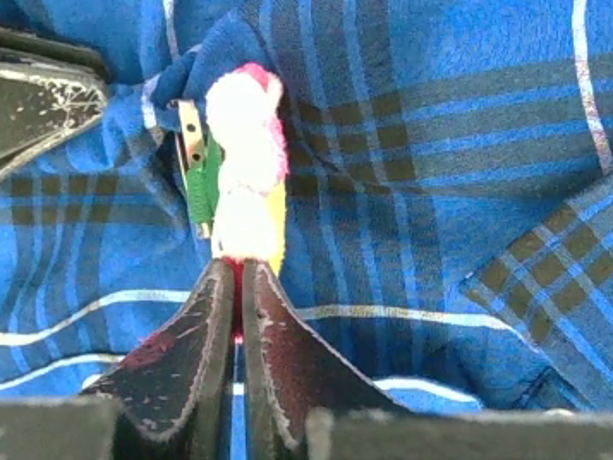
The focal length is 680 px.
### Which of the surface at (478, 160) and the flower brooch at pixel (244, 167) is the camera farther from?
the surface at (478, 160)

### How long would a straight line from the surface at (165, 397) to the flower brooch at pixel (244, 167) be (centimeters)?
7.4 cm

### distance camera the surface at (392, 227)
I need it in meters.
0.184 m

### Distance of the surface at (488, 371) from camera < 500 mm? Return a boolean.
true

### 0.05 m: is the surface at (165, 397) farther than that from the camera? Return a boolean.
true

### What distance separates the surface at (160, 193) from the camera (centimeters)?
19.3 cm

